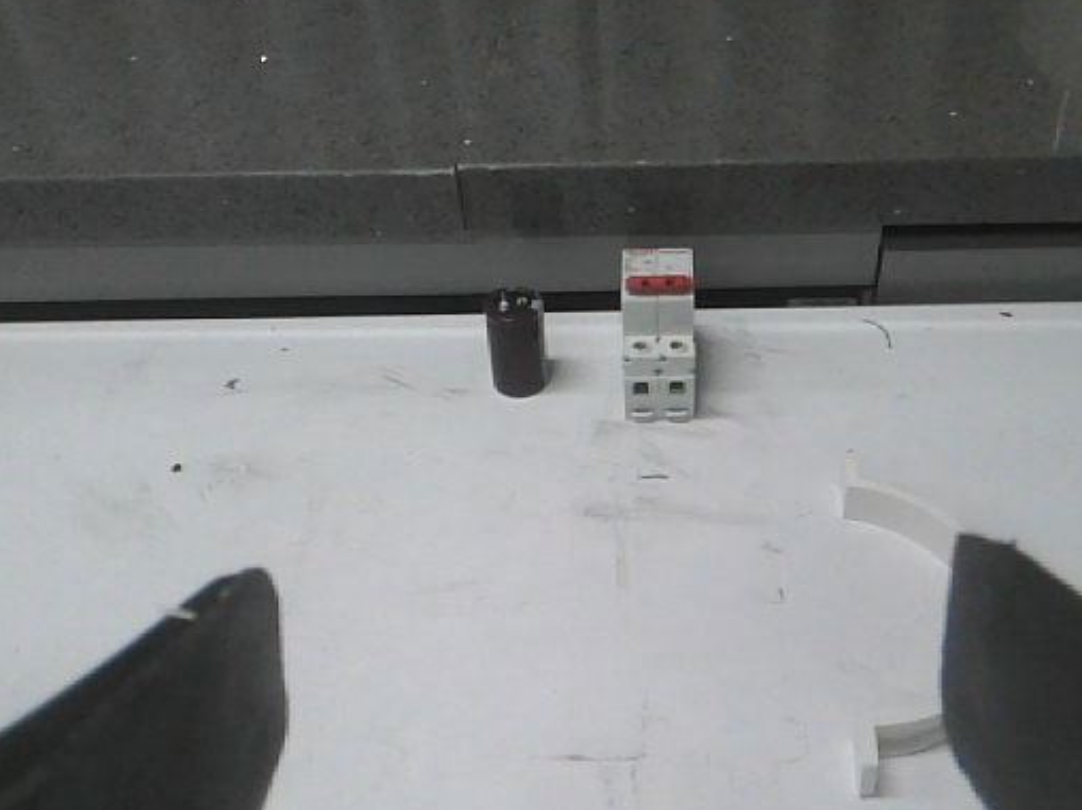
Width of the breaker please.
I'd say 0.034 meters.
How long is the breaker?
Best guess, 0.084 meters.
